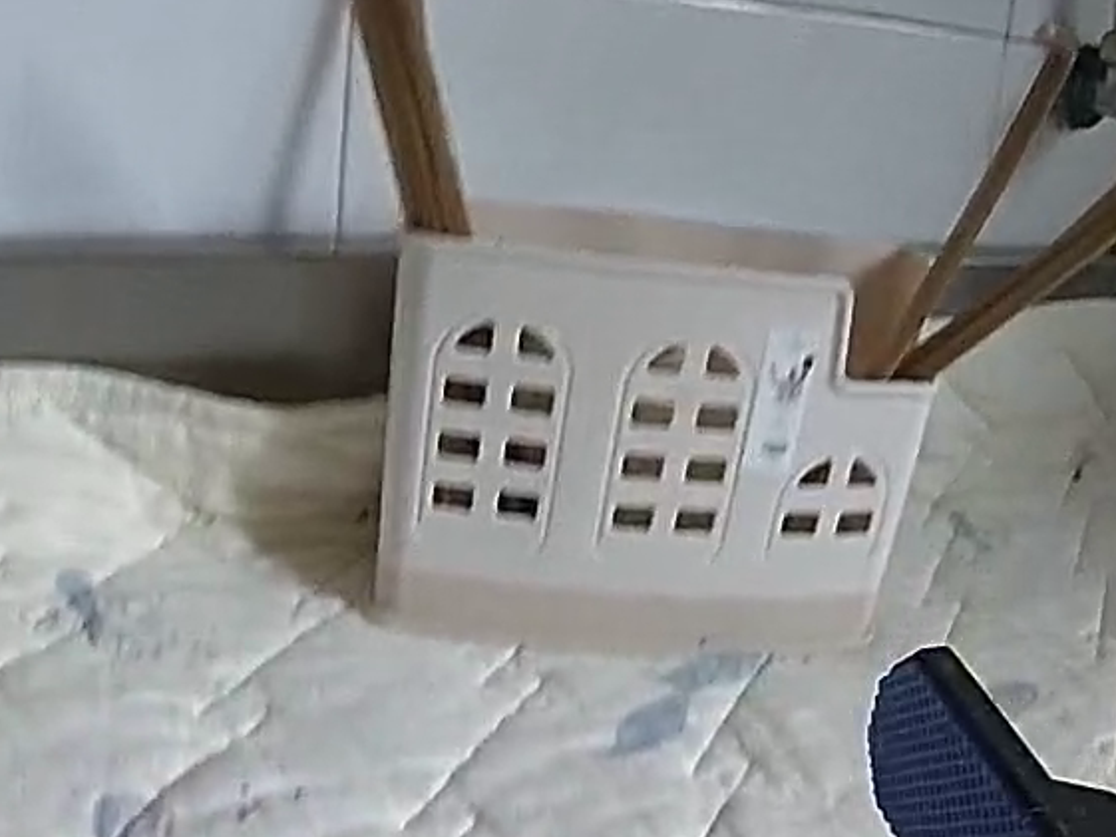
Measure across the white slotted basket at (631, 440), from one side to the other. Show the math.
Actual size: about 15.5 cm
Opposite edges: (640, 649), (673, 223)
Size in pixels = sqrt((673 - 640)^2 + (649 - 223)^2) = 427 px
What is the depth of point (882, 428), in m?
0.401
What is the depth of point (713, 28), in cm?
50.3
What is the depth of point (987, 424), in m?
0.567
